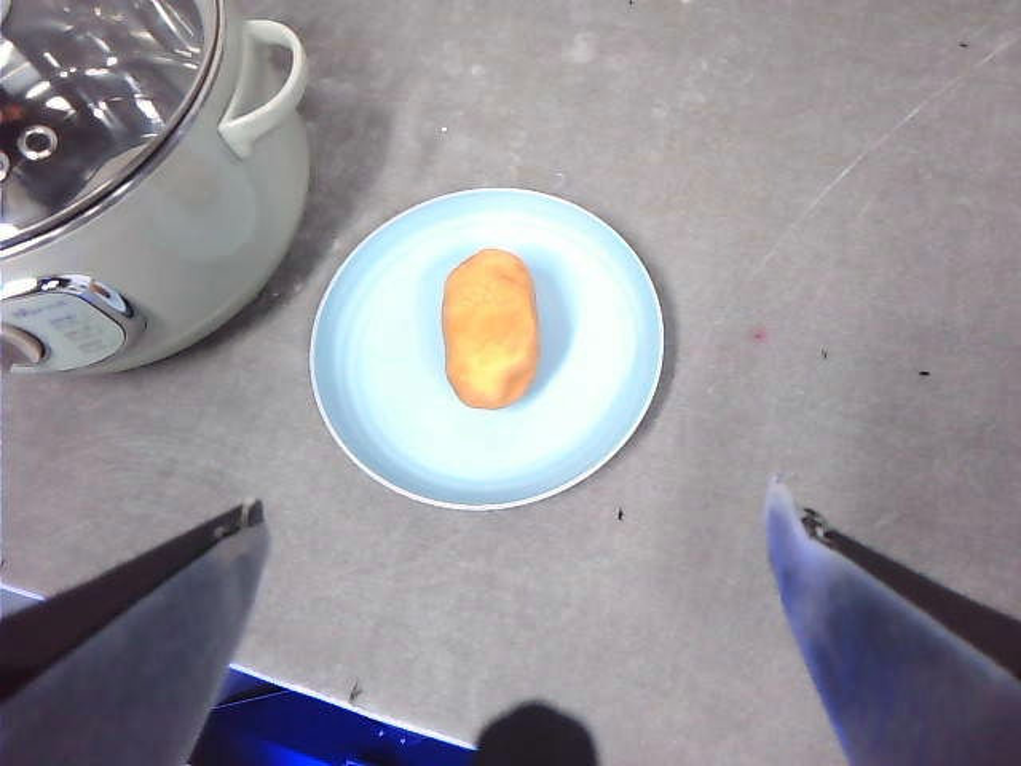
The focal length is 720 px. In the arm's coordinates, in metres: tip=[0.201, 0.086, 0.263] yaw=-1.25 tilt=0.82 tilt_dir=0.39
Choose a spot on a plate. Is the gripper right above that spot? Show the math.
Plate: pixel (444, 454)
Spot straight below the gripper: (552, 648)
Error right in the image ≈ -0.058 m
Error up in the image ≈ 0.101 m
Image right, in the arm's axes = (cos(yaw), sin(yaw)) = (cos(-1.25), sin(-1.25)) = (0.315, -0.949)
Image up, in the arm's axes = (-sin(yaw), cos(yaw)) = (0.949, 0.315)
Move = error right · image right + error up · image up = -0.058 · (0.315, -0.949) + 0.101 · (0.949, 0.315) = (0.078, 0.087) m
New position = tip + move = (0.201, 0.086) + (0.078, 0.087) = (0.279, 0.173) m
Length of the move = √(0.078² + 0.087²) = 0.117 m
Lined up (within 0.02 m)? 0.117 ≥ 0.02, so no
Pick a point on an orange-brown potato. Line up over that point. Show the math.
Orange-brown potato: pixel (490, 319)
Spot straight below the gripper: (552, 648)
Error right in the image ≈ -0.028 m
Error up in the image ≈ 0.153 m
Image right, in the arm's axes = (cos(yaw), sin(yaw)) = (cos(-1.25), sin(-1.25)) = (0.315, -0.949)
Image up, in the arm's axes = (-sin(yaw), cos(yaw)) = (0.949, 0.315)
Move = error right · image right + error up · image up = -0.028 · (0.315, -0.949) + 0.153 · (0.949, 0.315) = (0.136, 0.075) m
New position = tip + move = (0.201, 0.086) + (0.136, 0.075) = (0.337, 0.161) m
Length of the move = √(0.136² + 0.075²) = 0.155 m
Lined up to begin with (within 0.02 m)? 0.155 ≥ 0.02, so no
